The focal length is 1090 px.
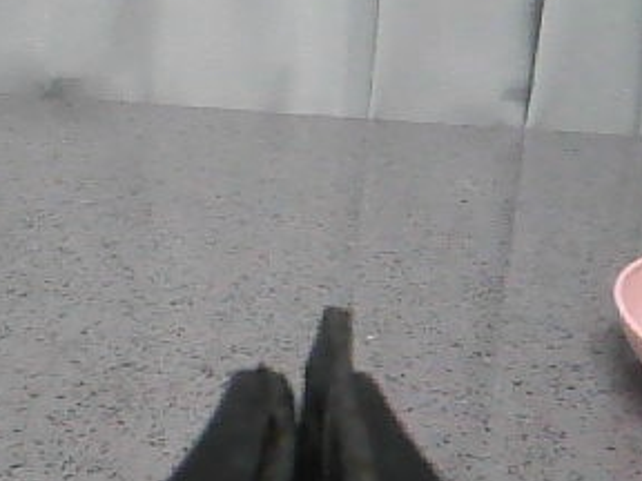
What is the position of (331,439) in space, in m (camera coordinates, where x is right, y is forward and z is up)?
(0.001, 0.106, -0.019)

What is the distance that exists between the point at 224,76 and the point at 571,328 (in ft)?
1.360

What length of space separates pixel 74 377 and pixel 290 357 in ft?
0.260

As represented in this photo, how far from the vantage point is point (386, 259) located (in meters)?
0.518

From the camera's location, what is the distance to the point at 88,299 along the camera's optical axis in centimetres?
44.6

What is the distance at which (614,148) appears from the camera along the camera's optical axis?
773 millimetres

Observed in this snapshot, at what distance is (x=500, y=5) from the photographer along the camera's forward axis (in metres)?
0.780

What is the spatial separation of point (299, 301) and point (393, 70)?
371mm

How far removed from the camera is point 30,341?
404 millimetres

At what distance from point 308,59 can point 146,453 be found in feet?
1.636

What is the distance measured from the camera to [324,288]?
0.475m

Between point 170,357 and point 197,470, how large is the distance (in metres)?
0.307

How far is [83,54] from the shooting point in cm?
78.6

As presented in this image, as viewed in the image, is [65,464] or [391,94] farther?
[391,94]

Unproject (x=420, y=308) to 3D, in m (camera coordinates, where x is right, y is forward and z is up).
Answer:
(0.042, 0.463, -0.029)

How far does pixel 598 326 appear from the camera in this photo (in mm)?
458

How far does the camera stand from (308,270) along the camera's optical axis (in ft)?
1.633

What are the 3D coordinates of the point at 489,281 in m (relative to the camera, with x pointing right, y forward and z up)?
(0.076, 0.498, -0.019)

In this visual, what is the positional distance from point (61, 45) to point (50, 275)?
0.357 meters
